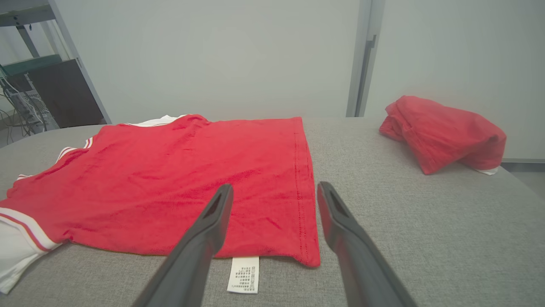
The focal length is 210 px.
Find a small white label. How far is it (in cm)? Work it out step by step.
Position in the image: (242, 273)
Edges: (230, 274), (258, 275)
Size in pixels = √((258 - 230)² + (275 - 274)²) = 28 px
Actual size ≈ 2.5 cm
Distance = focal length · actual size / size in pixels = 210 · 2.5 / 28 = 18.8 cm
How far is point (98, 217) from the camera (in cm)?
23.1
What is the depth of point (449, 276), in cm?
17.4
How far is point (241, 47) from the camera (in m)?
0.668
